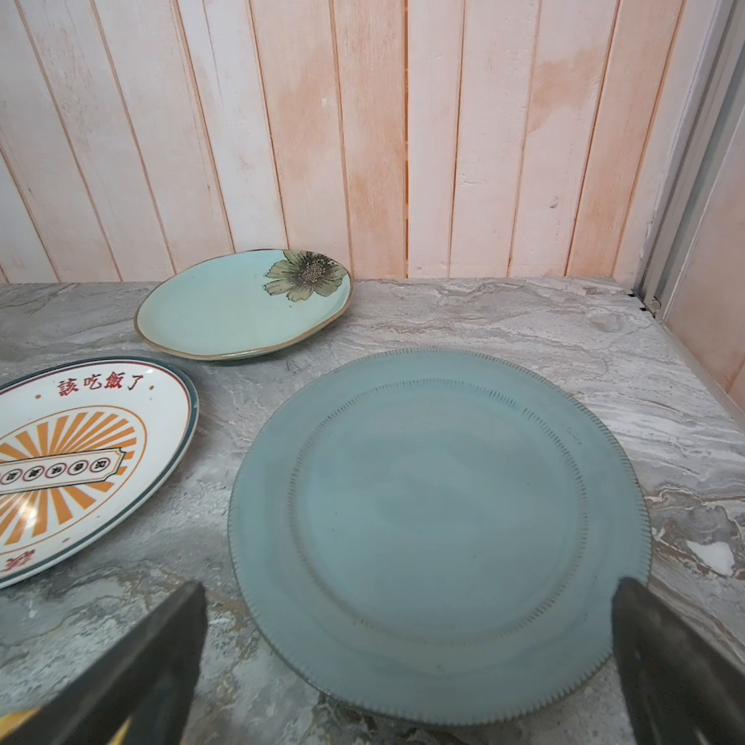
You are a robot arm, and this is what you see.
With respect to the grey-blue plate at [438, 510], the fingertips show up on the left side of the frame.
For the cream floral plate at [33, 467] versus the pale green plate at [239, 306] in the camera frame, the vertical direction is down.
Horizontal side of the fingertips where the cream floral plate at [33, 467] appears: left
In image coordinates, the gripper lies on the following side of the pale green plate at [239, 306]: right.
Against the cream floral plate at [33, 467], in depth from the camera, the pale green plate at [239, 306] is farther.
